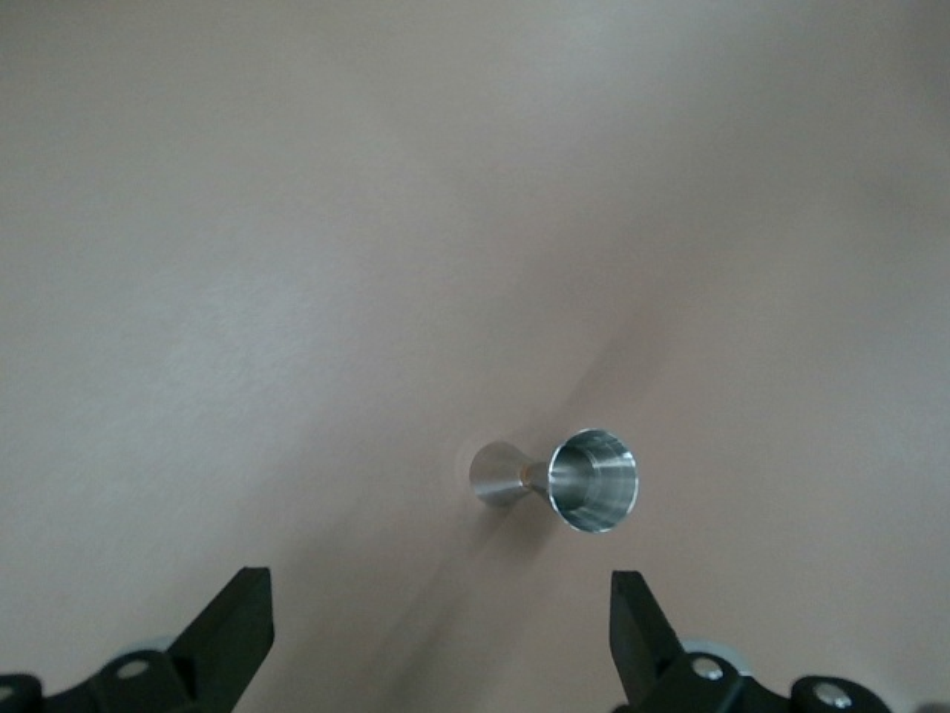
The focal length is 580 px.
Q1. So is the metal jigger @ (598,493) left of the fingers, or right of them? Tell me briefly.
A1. Measured against the claw, the metal jigger @ (598,493) lies right.

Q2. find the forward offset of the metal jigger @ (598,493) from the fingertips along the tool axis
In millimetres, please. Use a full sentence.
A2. The approach-axis offset between the TCP and the metal jigger @ (598,493) is 129 millimetres.

